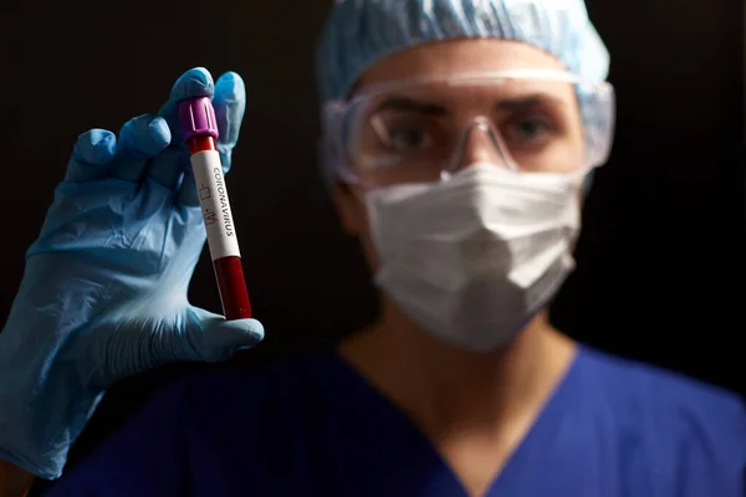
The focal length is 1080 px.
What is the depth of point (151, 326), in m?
0.449
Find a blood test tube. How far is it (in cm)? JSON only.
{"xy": [214, 204], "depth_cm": 42.4}
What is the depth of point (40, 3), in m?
0.539
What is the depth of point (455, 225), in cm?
53.5
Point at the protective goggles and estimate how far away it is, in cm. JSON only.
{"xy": [468, 127], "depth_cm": 54.2}
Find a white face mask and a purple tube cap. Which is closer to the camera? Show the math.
White face mask: pixel (475, 249), depth ≈ 53.2 cm
Purple tube cap: pixel (198, 118), depth ≈ 43.0 cm
Comparison: 43.0 < 53.2
Closer: purple tube cap
